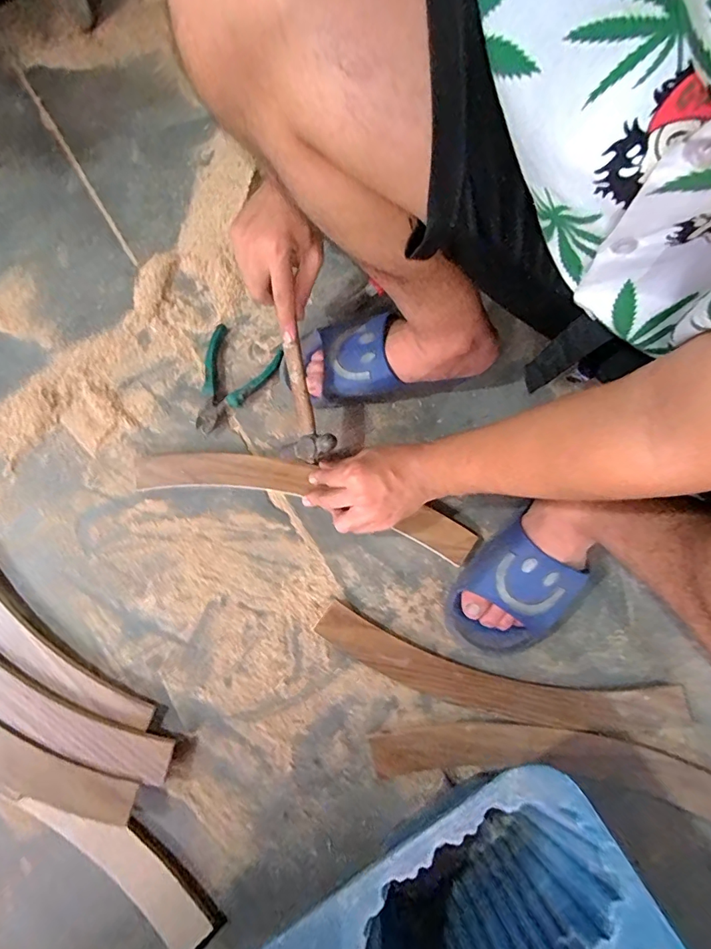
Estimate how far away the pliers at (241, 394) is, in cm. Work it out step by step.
Opposite edges: (196, 427), (281, 347)
Physical span across the line of sight ~ 15.8 cm
Span in the image = sqrt((281 - 196)**2 + (427 - 347)**2) = 117 px
Focal length ~ 450 px
Distance = focal length * physical span / span in the image = 450 * 15.8 / 117 = 60.8 cm
